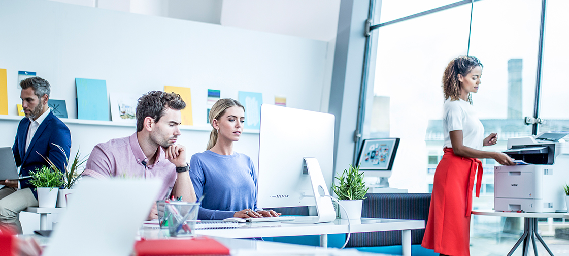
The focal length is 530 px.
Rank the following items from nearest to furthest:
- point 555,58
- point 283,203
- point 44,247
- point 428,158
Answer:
point 44,247 → point 283,203 → point 555,58 → point 428,158

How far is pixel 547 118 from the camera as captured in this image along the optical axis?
12.9ft

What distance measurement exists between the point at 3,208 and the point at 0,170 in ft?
0.83

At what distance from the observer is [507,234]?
161 inches

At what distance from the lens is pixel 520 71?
4094 millimetres

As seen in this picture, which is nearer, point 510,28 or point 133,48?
point 510,28

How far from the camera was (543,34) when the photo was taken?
12.9 feet

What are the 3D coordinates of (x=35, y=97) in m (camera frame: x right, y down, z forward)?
(-1.69, -0.21, 3.60)

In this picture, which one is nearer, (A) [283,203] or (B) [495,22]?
(A) [283,203]

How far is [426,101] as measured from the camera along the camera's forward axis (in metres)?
5.04

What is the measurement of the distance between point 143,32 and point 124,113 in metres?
0.81

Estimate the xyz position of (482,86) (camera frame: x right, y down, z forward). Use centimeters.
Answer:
(164, -34, 435)

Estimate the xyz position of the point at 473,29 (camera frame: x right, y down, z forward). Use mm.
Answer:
(1630, -844, 4563)

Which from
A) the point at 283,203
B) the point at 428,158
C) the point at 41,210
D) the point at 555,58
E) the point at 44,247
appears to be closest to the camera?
the point at 44,247

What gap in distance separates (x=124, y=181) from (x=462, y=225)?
2.74m

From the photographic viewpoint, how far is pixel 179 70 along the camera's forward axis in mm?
5237

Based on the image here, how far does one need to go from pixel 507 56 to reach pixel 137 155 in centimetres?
310

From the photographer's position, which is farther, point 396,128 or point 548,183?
point 396,128

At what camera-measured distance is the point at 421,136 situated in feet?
16.6

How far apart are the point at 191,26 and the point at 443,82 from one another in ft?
9.31

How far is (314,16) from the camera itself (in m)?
6.09

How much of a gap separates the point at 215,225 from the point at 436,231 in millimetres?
1726

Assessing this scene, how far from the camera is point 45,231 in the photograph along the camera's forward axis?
1405 mm
